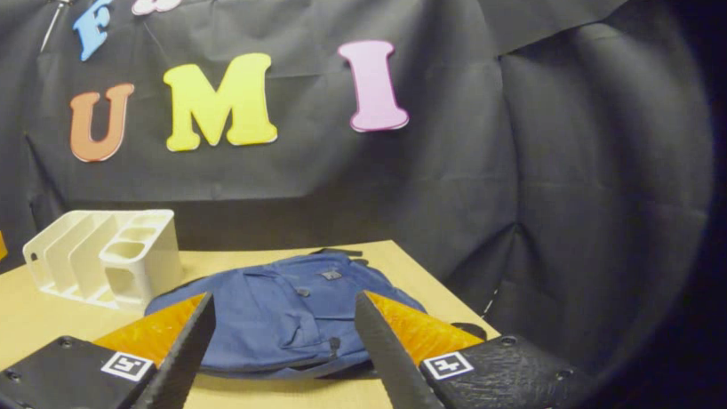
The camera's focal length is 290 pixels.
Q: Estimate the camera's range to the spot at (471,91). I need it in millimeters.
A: 755 mm.
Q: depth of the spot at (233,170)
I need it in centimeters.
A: 75.6 cm.
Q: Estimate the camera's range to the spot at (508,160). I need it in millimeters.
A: 761 mm.
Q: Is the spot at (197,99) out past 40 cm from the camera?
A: Yes.
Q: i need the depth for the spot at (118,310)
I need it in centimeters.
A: 37.8 cm.
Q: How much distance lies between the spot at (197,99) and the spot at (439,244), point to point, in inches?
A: 34.6 in.
